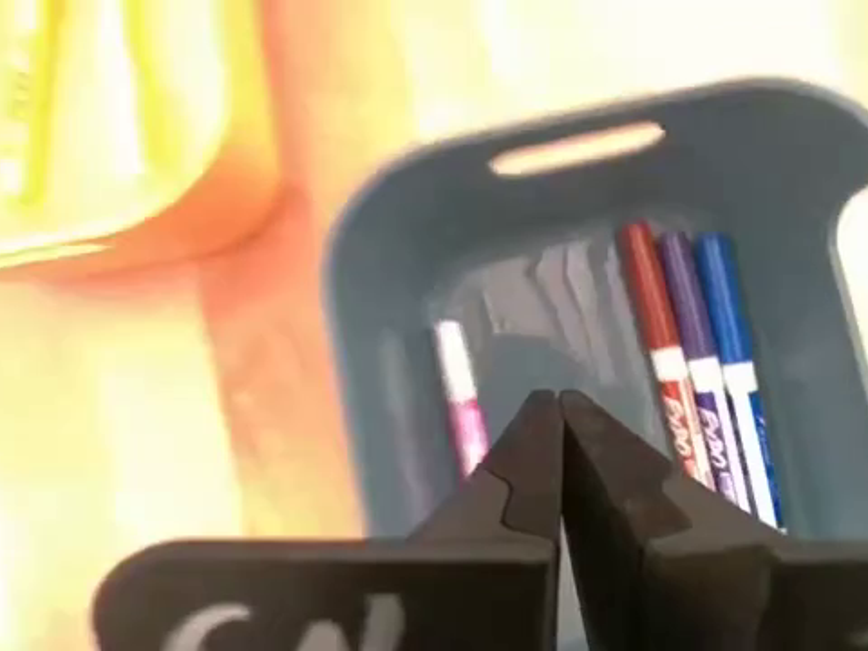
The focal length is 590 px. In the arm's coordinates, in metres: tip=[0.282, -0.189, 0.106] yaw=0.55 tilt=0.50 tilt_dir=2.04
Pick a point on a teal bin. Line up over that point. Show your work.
Teal bin: at (382, 272)
Going straight down, the gripper lands at: (506, 412)
Gap right in the picture ≈ -0.038 m
Gap up in the picture ≈ 0.040 m
Picture right, in the arm's axes = (cos(yaw), sin(yaw)) = (cos(0.55), sin(0.55)) = (0.853, 0.523)
Picture up, in the arm's axes = (-sin(yaw), cos(yaw)) = (-0.523, 0.853)
Move = gap right × picture right + gap up × picture up = -0.038 × (0.853, 0.523) + 0.040 × (-0.523, 0.853) = (-0.053, 0.014) m
New position = tip + move = (0.282, -0.189) + (-0.053, 0.014) = (0.229, -0.175) m
Distance to move = √((-0.053)² + 0.014²) = 0.055 m
Lined up to begin with (within 0.02 m)? 0.055 ≥ 0.02, so no
